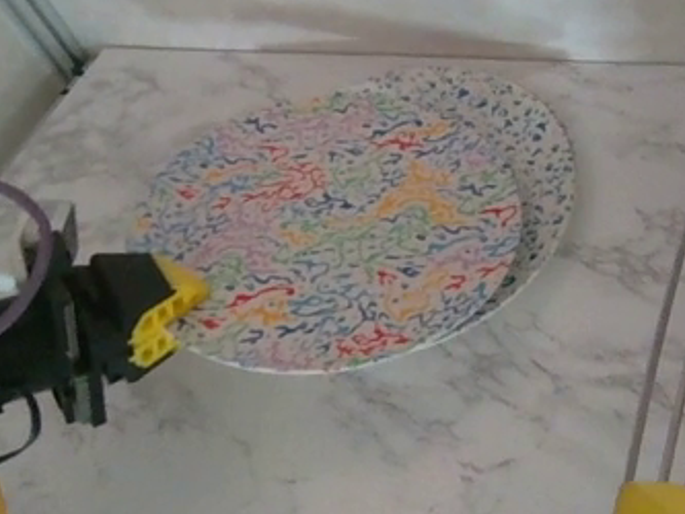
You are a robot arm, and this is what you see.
ok so pixel (303, 136) and pixel (529, 510), which one is further away from the camera in this shot
Answer: Pixel (303, 136)
Checking: how far is pixel (428, 235) from pixel (303, 136), in metres?
Answer: 0.150 m
How far does pixel (492, 342) lie from the point of view of this shot, in metres?
Answer: 0.486 m
Report the depth difference of pixel (426, 23) with respect to pixel (428, 235). [metres]
Answer: 0.108 m
Seen from the camera, which is farther off, pixel (60, 350) or pixel (184, 91)?
Answer: Pixel (184, 91)
Between pixel (426, 23) and pixel (492, 342), what's the distance, in metres?
Answer: 0.276 m
